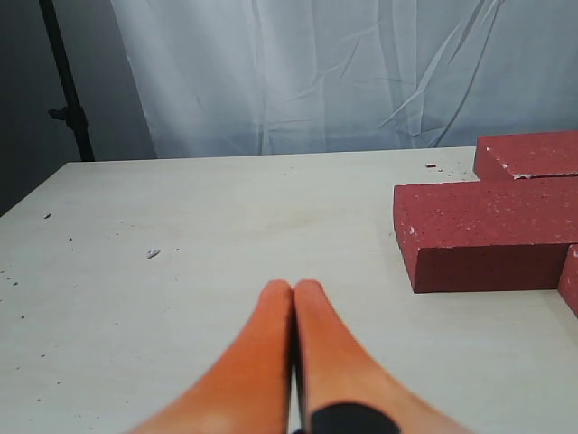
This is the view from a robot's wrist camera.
The speckled brick @ column 569, row 279 sits thirty-five centimetres from the gripper's fingertips.
